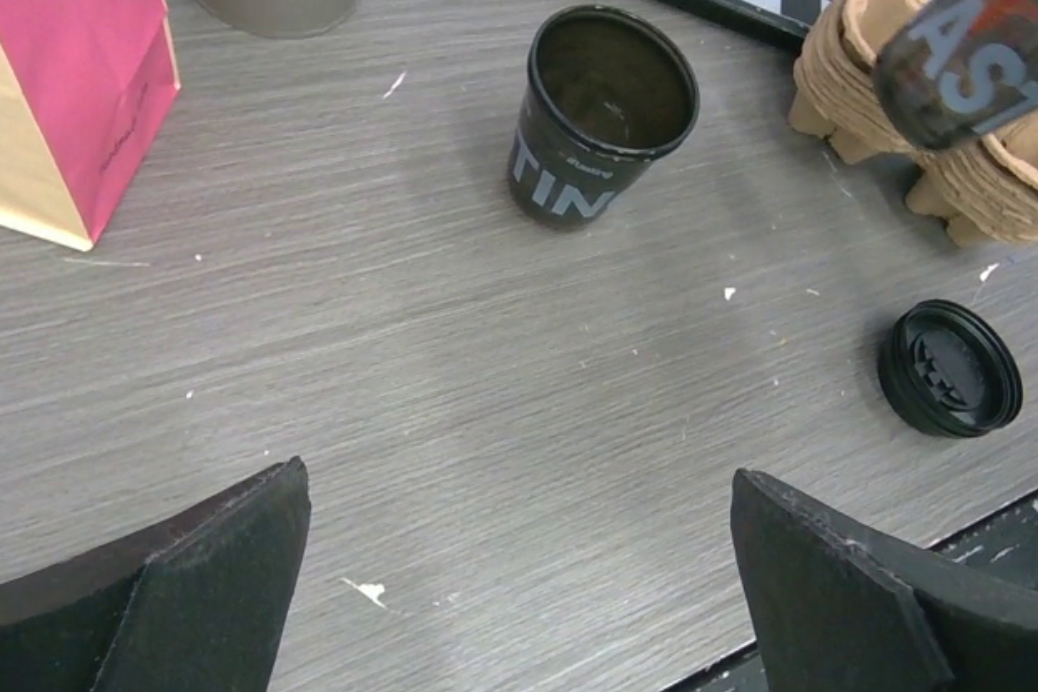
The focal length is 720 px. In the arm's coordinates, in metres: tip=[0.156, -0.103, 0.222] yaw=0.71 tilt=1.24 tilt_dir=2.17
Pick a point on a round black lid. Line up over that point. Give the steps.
Round black lid: pixel (949, 368)
Where the gripper would land: (393, 581)
Offset right in the image ~ 0.348 m
Offset up in the image ~ 0.143 m
Image right, in the arm's axes = (cos(yaw), sin(yaw)) = (cos(0.71), sin(0.71)) = (0.758, 0.652)
Image up, in the arm's axes = (-sin(yaw), cos(yaw)) = (-0.652, 0.758)
Move = offset right * image right + offset up * image up = 0.348 * (0.758, 0.652) + 0.143 * (-0.652, 0.758) = (0.171, 0.335) m
Target = tip + move = (0.156, -0.103) + (0.171, 0.335) = (0.327, 0.232) m
Distance to move = sqrt(0.171**2 + 0.335**2) = 0.376 m
Lined up before the move (within 0.02 m)? 0.376 >= 0.02, so no
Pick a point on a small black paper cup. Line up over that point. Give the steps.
Small black paper cup: pixel (604, 115)
Where the gripper would land: (393, 581)
Offset right in the image ~ 0.097 m
Offset up in the image ~ 0.256 m
Image right, in the arm's axes = (cos(yaw), sin(yaw)) = (cos(0.71), sin(0.71)) = (0.758, 0.652)
Image up, in the arm's axes = (-sin(yaw), cos(yaw)) = (-0.652, 0.758)
Move = offset right * image right + offset up * image up = 0.097 * (0.758, 0.652) + 0.256 * (-0.652, 0.758) = (-0.093, 0.257) m
Target = tip + move = (0.156, -0.103) + (-0.093, 0.257) = (0.063, 0.154) m
Distance to move = sqrt((-0.093)**2 + 0.257**2) = 0.273 m
Lined up before the move (within 0.02 m)? 0.273 >= 0.02, so no
